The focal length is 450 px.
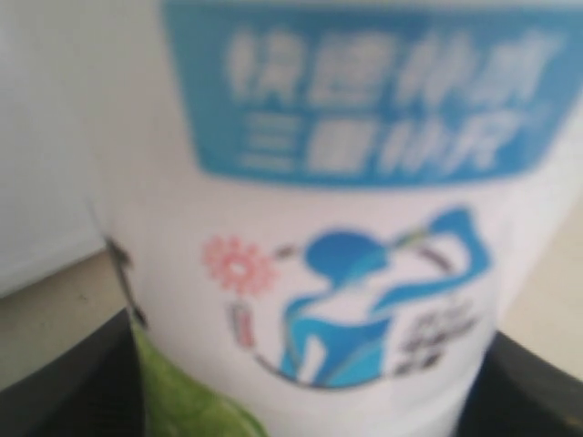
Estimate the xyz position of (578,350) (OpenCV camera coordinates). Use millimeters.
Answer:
(137, 70, 214)

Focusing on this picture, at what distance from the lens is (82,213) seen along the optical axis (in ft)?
0.61

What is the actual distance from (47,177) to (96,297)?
2.56 inches

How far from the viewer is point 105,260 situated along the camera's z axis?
0.574 ft

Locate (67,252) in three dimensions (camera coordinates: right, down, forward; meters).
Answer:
(-0.084, 0.019, 0.172)

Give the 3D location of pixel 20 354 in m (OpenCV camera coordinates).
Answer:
(-0.085, 0.048, 0.142)

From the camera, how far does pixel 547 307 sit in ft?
0.76

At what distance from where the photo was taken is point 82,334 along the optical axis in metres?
0.15

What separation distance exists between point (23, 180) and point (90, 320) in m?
0.07

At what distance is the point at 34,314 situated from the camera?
152 millimetres

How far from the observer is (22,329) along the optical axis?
0.485 feet

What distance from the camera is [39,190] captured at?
0.19 m

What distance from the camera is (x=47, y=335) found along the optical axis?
149 mm

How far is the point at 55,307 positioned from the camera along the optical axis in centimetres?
15.6
